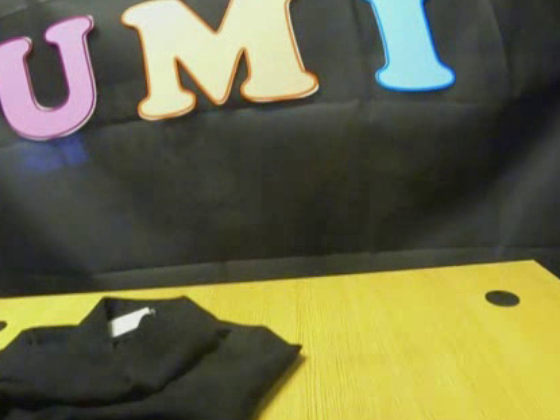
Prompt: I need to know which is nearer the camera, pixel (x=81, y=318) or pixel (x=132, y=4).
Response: Pixel (x=81, y=318).

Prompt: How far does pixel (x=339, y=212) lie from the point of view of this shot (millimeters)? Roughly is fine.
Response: Approx. 935 mm.

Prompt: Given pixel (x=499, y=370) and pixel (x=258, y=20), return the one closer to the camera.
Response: Pixel (x=499, y=370).

